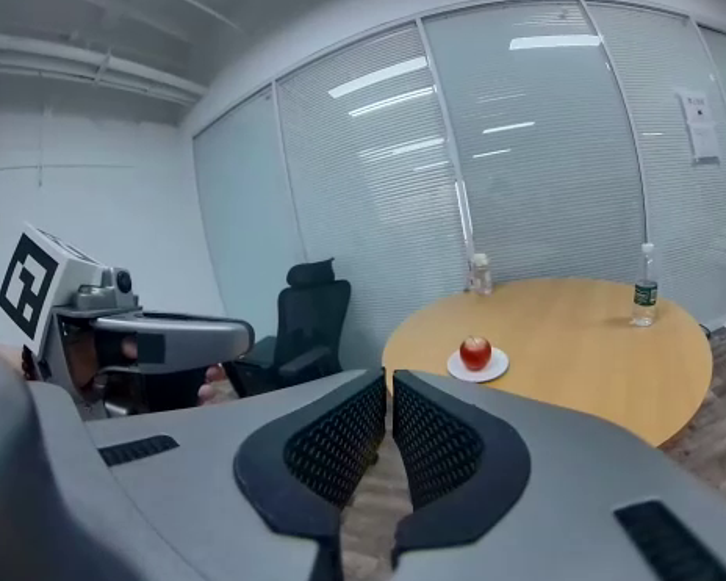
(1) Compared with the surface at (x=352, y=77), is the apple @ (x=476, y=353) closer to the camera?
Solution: Yes.
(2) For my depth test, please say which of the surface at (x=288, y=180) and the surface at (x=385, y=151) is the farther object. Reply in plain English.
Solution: Checking the surface at (x=288, y=180) against the surface at (x=385, y=151), the farther from the camera turns out to be the surface at (x=288, y=180).
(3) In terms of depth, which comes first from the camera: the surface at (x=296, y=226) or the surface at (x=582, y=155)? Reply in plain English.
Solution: In the comparison between the surface at (x=296, y=226) and the surface at (x=582, y=155), the closer to the camera is the surface at (x=582, y=155).
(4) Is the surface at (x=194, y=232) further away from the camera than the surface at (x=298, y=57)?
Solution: Yes.
